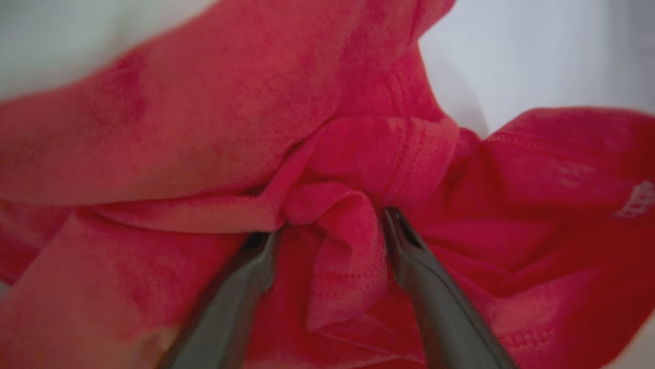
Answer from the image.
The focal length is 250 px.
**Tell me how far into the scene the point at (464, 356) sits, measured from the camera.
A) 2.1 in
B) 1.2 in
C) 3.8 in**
A) 2.1 in

